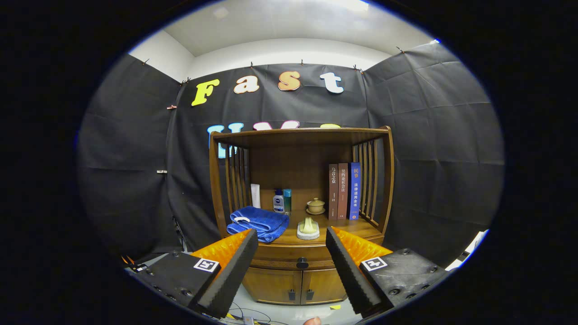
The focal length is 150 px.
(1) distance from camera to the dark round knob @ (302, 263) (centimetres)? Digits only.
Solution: 35
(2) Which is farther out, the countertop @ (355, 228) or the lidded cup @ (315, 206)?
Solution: lidded cup
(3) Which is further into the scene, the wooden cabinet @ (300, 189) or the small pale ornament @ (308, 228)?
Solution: wooden cabinet
